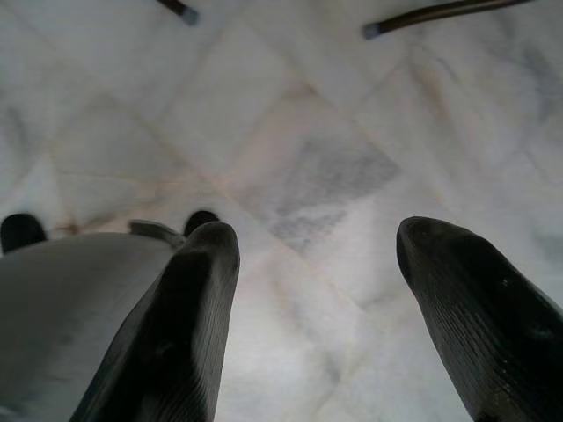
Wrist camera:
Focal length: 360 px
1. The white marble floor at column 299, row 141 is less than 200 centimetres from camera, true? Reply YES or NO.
YES
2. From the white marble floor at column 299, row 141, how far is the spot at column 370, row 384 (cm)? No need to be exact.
Approx. 48 centimetres
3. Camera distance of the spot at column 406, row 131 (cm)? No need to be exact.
Approx. 67 centimetres
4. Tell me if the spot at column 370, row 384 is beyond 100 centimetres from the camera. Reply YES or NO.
NO
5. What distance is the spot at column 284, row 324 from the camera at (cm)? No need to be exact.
Approx. 65 centimetres
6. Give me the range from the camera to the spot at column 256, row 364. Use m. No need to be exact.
Approx. 0.65 metres
